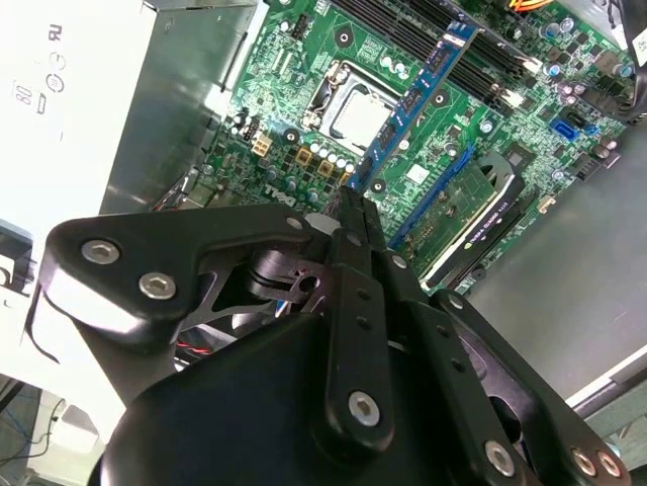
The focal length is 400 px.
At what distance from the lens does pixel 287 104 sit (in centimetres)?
28.0

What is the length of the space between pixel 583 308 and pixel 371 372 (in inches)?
8.16

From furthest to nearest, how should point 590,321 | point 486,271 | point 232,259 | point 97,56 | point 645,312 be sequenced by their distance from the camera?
point 486,271
point 590,321
point 645,312
point 97,56
point 232,259

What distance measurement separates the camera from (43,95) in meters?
0.15

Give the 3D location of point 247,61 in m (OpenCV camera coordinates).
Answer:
(-0.051, -0.120, 0.268)

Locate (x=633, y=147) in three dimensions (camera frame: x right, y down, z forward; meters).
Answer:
(0.202, -0.060, 0.256)

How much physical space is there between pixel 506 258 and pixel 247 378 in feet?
0.98

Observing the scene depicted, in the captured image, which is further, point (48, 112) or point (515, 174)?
point (515, 174)

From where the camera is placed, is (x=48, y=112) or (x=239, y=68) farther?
(x=239, y=68)

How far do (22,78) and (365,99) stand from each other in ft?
0.62

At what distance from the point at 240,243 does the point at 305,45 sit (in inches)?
8.09

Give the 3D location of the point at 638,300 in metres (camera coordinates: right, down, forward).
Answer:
(0.156, 0.030, 0.195)

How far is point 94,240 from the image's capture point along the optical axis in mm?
77

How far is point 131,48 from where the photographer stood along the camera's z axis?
5.32 inches

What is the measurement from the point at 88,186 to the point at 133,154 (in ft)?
0.08

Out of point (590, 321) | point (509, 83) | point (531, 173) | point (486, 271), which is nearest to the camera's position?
point (590, 321)

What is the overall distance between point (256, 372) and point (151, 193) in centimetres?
20.0

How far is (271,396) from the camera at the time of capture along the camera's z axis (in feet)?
0.22

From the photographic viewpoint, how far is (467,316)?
4.75 inches

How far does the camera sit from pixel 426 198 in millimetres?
301

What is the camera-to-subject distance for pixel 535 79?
23.8 cm

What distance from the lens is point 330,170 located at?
295mm
